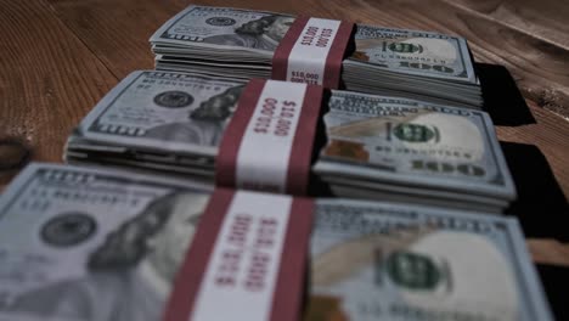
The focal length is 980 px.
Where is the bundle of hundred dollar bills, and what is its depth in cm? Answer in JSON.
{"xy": [345, 158], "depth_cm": 35.3}
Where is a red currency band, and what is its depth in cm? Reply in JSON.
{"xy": [296, 139], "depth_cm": 35.5}
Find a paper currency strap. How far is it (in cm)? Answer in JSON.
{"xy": [270, 138], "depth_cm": 35.4}
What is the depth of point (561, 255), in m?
0.356
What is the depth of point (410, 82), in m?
0.419
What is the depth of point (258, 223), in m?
0.318
